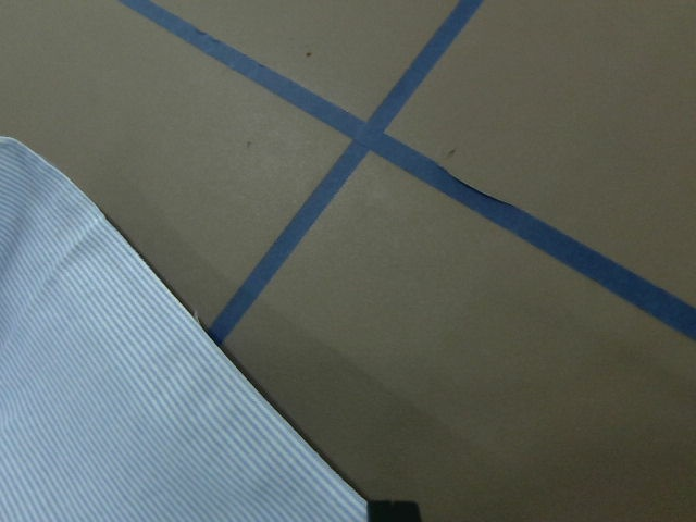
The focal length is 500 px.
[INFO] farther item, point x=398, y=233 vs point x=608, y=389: point x=398, y=233
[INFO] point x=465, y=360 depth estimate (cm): 18.6
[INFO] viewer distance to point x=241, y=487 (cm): 19.6
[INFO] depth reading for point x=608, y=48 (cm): 20.4
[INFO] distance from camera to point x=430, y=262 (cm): 20.1
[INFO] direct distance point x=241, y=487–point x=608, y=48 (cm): 22.9
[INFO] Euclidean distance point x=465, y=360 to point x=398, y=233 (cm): 5.8
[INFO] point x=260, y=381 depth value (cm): 20.9
